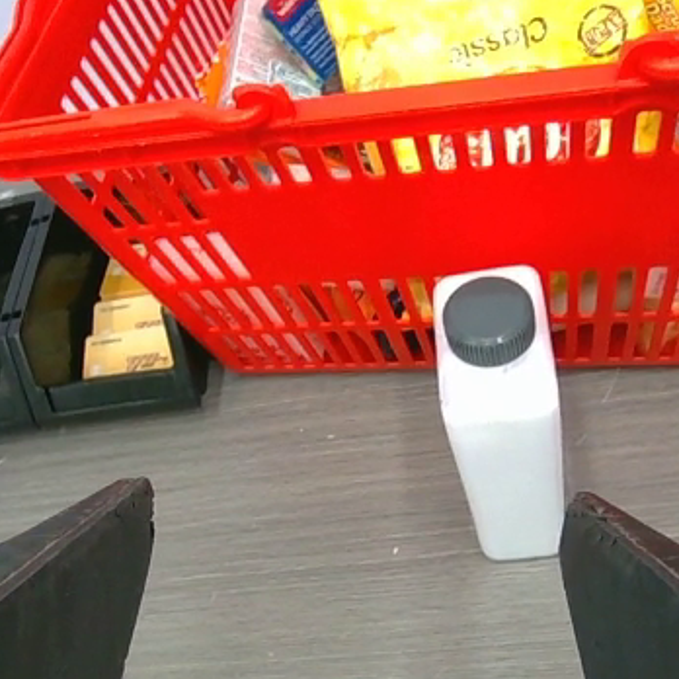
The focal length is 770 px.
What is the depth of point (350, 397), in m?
0.504
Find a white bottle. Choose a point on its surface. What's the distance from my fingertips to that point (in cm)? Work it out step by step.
Where the fingertips would meet: pixel (351, 507), depth ≈ 14.9 cm
White bottle: pixel (500, 416), depth ≈ 29.3 cm
Ahead = object depth - fingertip depth = 29.3 - 14.9 = 14.4 cm
Right of the fingertips ≈ 5.4 cm
Down from the fingertips ≈ -1.7 cm
Straight-line distance = sqrt(ahead^2 + right^2 + down^2) = sqrt(14.4^2 + 5.4^2 + (-1.7)^2) = 15.5 cm
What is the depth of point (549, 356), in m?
0.295
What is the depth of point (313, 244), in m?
0.383
